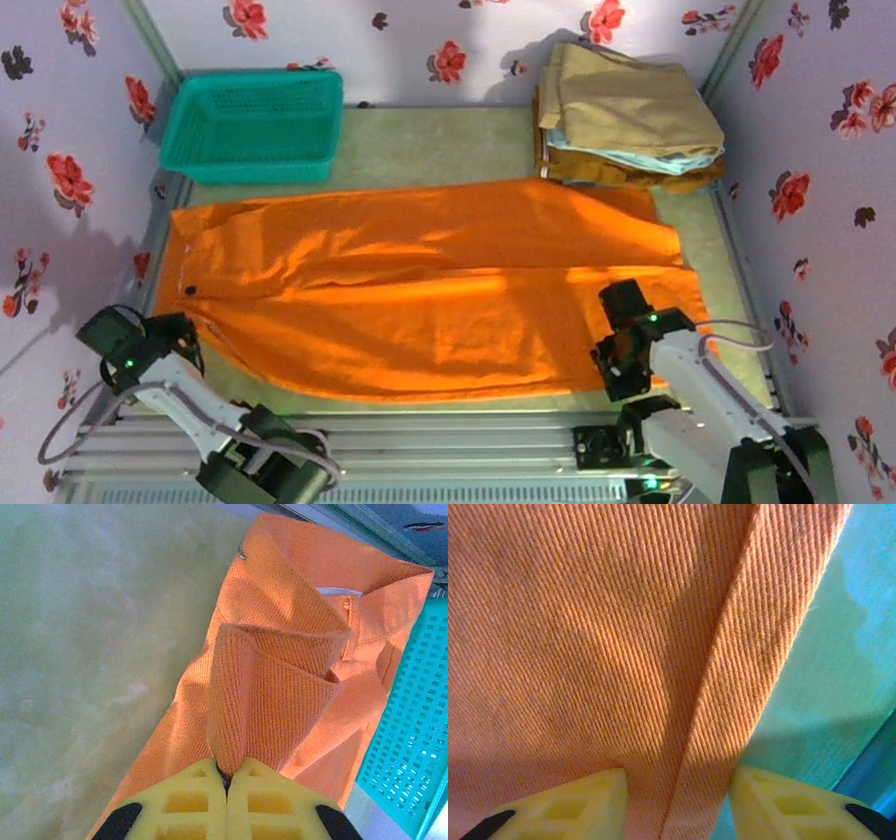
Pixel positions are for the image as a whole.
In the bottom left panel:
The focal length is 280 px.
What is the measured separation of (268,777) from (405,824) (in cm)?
40.0

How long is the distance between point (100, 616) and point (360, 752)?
366 mm

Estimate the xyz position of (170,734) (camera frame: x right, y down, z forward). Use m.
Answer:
(-0.030, 0.035, 0.154)

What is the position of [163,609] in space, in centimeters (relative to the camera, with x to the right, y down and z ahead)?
(-3.1, -3.2, 14.2)

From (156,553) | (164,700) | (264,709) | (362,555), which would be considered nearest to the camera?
(264,709)

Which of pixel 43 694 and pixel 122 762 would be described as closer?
pixel 43 694

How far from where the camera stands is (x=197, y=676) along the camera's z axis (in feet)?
0.50

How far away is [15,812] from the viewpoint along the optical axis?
126 mm

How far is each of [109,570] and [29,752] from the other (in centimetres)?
8.8

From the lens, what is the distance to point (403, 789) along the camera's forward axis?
1.186 ft

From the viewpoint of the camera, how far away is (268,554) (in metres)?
0.14

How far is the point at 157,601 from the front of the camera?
0.456 ft

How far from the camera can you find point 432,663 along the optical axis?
0.34 meters

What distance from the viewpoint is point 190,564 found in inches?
5.69

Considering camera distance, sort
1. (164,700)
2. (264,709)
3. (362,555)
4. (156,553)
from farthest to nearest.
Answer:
(362,555) → (164,700) → (156,553) → (264,709)

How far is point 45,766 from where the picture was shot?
128 millimetres

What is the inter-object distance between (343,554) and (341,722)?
14.4 centimetres

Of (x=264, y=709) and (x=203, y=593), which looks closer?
(x=264, y=709)

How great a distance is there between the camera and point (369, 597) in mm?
249

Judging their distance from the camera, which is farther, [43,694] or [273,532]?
[273,532]

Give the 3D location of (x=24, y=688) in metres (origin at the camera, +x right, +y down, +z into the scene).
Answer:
(-0.083, 0.007, 0.113)

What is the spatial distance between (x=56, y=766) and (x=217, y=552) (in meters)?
0.14

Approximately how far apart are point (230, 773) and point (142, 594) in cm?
9.3
